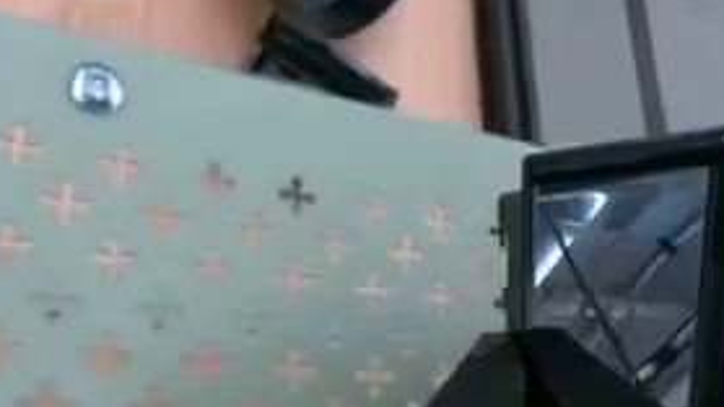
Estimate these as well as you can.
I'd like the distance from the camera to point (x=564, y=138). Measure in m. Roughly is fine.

1.7

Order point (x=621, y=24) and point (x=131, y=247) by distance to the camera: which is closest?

point (x=131, y=247)

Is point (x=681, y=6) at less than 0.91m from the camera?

No.

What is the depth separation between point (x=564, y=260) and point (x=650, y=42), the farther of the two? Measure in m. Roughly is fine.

1.8

